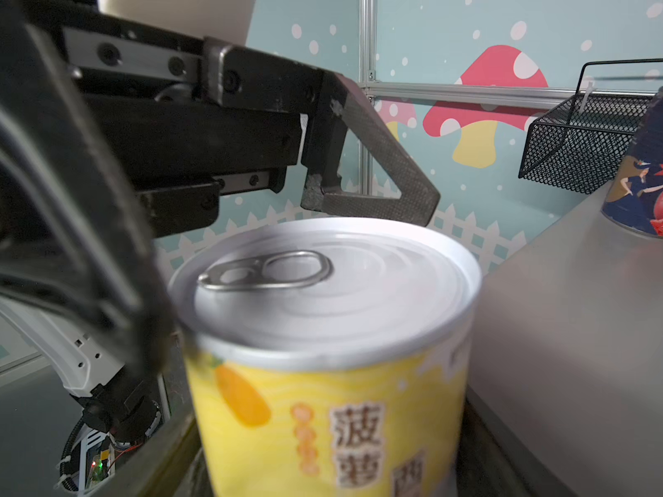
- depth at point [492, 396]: 14.5 cm
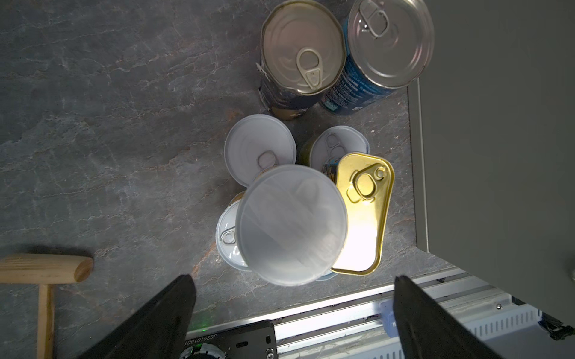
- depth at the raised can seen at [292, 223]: 12.7 cm
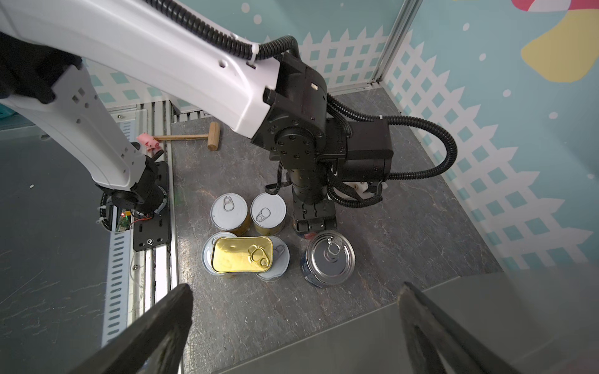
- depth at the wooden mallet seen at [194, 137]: 57.0 cm
